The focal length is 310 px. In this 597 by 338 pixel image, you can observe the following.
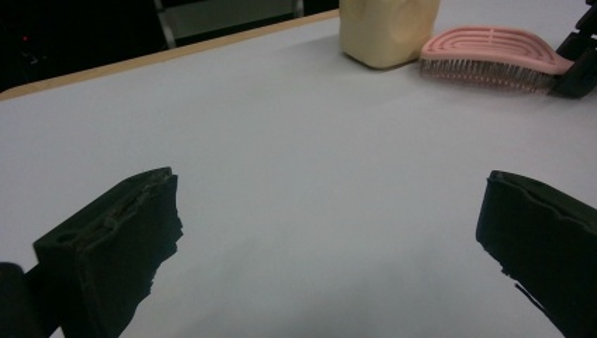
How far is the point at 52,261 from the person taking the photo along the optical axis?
55 millimetres

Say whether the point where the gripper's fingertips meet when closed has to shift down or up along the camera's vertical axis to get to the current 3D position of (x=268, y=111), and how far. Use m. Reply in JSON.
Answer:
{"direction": "up", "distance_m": 0.061}

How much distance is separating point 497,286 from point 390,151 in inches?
4.40

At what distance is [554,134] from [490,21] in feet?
0.889

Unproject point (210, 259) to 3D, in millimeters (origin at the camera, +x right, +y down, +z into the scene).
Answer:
(-49, 51, 171)

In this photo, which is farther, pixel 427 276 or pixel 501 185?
pixel 427 276

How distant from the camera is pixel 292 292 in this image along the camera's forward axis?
0.154 meters

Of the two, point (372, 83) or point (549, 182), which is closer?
point (549, 182)

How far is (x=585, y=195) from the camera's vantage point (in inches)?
7.45

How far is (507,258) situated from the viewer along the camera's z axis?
0.260 feet

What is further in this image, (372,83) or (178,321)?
(372,83)

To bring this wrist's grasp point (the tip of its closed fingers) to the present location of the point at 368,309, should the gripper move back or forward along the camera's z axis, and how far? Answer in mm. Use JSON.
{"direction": "forward", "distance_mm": 32}

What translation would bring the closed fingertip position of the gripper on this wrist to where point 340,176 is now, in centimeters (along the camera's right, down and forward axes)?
(1.9, -0.2, 10.0)

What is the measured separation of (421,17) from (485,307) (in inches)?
10.67

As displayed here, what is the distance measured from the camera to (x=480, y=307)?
0.469 feet

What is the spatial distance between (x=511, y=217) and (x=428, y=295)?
89mm

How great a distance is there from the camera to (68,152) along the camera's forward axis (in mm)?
253

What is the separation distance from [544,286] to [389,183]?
0.138 meters

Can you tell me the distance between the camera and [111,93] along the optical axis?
33.0 cm

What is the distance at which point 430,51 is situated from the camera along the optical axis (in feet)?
0.981

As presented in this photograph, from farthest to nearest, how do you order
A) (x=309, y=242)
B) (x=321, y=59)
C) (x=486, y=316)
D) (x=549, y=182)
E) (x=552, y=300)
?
(x=321, y=59) > (x=549, y=182) > (x=309, y=242) > (x=486, y=316) > (x=552, y=300)

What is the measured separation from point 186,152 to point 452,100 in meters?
0.239

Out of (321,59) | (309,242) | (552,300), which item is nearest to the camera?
(552,300)

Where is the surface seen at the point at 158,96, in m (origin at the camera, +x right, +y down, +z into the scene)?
(-0.146, -0.076, 0.318)

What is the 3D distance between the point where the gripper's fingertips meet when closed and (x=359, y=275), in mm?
70

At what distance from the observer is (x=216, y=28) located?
65.43 inches

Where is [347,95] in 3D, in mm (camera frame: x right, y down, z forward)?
(47, -72, 297)
